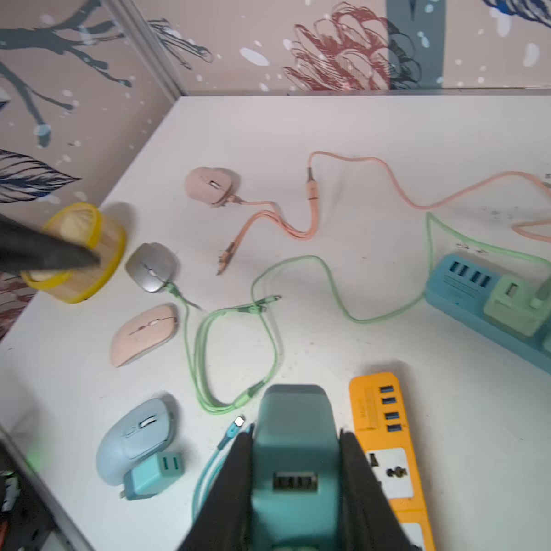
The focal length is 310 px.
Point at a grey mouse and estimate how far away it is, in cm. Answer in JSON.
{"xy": [151, 267], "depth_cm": 49.7}
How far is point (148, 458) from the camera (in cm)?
33.5
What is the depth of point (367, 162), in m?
0.469
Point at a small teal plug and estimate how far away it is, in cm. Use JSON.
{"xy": [155, 475], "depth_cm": 32.5}
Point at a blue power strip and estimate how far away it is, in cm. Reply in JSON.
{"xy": [500, 332], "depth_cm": 28.6}
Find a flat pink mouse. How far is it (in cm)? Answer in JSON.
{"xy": [143, 334], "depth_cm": 44.3}
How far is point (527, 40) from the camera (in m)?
0.416
